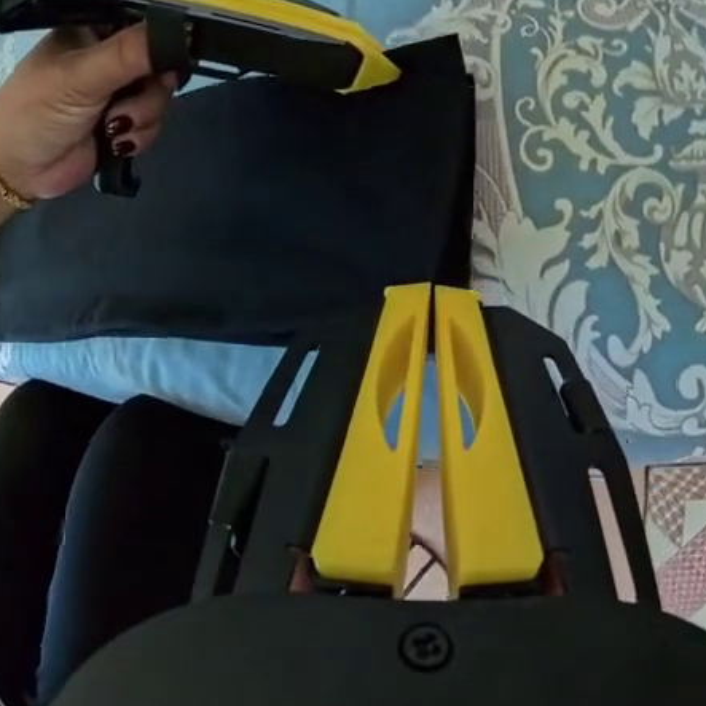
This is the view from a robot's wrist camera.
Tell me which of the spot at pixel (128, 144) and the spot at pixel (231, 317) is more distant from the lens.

The spot at pixel (231, 317)

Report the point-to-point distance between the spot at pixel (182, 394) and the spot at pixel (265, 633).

228 millimetres

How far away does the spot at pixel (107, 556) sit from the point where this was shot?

220 millimetres

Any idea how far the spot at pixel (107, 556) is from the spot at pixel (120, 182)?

196 millimetres

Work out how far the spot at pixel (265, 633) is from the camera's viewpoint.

51 millimetres

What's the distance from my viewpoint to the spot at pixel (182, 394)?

261 millimetres

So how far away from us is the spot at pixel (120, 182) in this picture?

204 millimetres

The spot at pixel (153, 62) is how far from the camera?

150 millimetres

